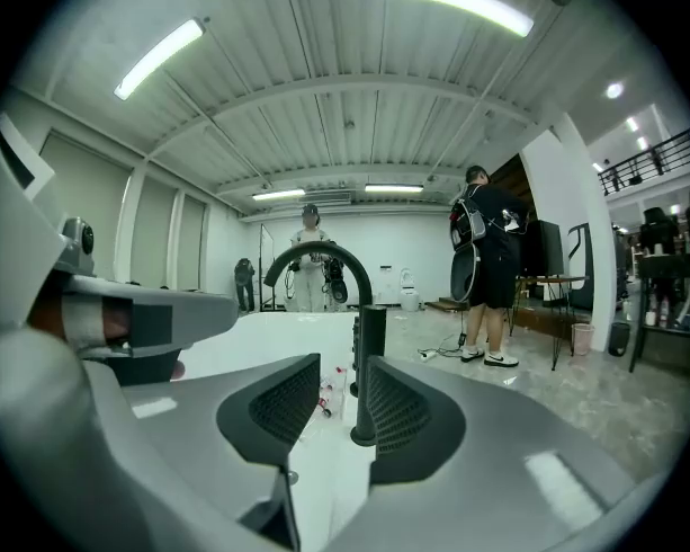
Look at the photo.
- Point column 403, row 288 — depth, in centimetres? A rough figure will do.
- 406 cm
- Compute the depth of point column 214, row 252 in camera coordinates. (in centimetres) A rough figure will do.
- 352 cm
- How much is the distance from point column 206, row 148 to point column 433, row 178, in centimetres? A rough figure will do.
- 403 cm
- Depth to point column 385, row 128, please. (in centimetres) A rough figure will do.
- 197 cm
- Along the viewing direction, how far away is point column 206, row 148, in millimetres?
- 1903 mm
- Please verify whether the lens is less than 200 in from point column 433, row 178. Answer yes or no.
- yes
